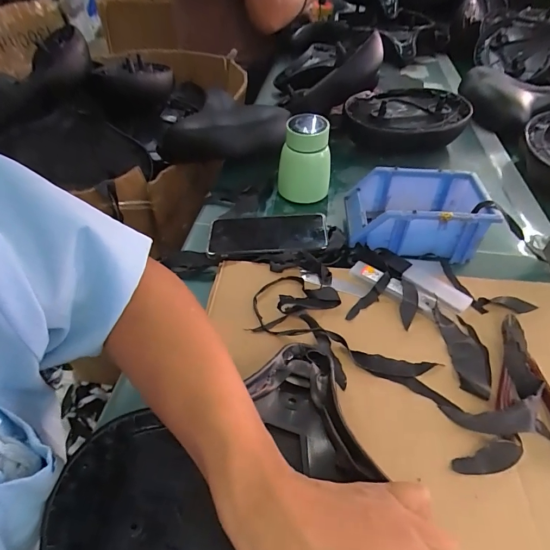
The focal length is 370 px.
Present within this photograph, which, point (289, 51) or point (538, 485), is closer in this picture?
point (538, 485)

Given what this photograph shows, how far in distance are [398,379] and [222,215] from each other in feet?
1.130

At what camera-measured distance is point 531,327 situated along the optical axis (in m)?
0.415

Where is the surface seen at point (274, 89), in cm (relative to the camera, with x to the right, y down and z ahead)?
(-0.2, -48.4, 97.8)

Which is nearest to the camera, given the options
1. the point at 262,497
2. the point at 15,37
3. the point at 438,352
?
the point at 262,497

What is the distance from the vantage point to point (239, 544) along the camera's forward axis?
6.94 inches

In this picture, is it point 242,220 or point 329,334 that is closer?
point 329,334

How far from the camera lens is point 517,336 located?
1.304ft

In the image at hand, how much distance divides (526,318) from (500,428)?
0.539ft

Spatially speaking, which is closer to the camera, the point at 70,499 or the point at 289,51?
the point at 70,499

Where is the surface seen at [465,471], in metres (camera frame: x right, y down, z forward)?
(0.159, 0.164, 0.312)

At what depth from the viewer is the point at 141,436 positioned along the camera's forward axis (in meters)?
0.266

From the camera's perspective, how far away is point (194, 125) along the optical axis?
0.655 m

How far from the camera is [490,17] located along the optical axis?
1.318 metres

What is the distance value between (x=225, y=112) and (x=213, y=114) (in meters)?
0.023

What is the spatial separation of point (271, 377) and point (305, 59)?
3.294 feet

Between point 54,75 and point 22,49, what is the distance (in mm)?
1279

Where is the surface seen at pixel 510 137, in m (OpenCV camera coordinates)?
(0.556, -0.325, 0.883)

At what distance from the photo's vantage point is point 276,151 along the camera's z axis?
0.651 meters

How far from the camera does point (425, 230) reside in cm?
47.9

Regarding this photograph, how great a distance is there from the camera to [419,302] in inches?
16.99

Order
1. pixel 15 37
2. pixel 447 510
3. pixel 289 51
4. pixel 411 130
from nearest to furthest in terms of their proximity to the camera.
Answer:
pixel 447 510, pixel 411 130, pixel 289 51, pixel 15 37

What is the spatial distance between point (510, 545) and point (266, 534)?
0.733ft
